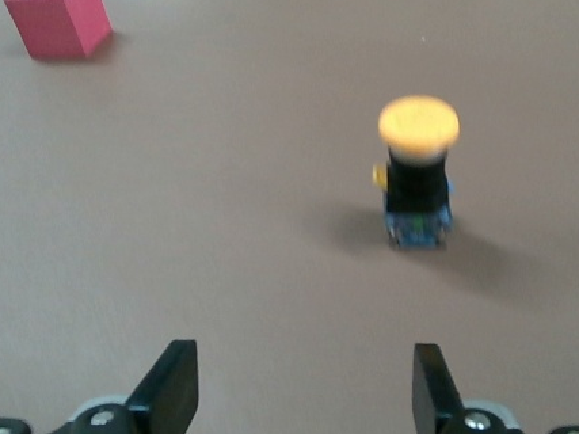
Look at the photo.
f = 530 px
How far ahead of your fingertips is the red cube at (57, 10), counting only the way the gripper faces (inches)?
12.7 in
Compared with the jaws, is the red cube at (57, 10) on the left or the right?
left
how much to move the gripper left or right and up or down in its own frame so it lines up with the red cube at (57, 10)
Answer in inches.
left 9.5 in; up 7.6 in
